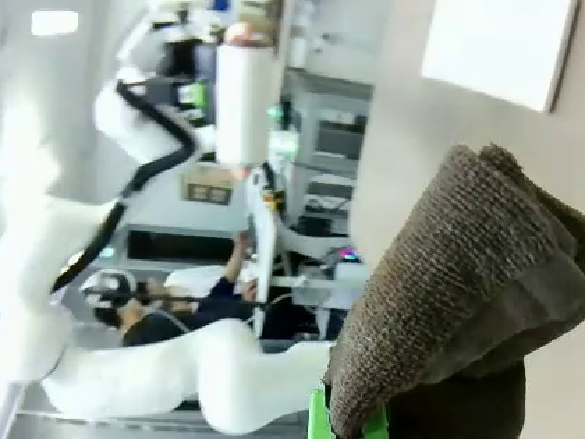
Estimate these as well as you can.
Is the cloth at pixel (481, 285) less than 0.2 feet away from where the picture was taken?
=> No.
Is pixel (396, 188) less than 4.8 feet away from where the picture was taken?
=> Yes.
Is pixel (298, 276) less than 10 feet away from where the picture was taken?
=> Yes.
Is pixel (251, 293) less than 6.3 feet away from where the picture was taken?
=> No.
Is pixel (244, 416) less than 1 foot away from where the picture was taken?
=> No.
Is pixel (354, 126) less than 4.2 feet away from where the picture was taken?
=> No.
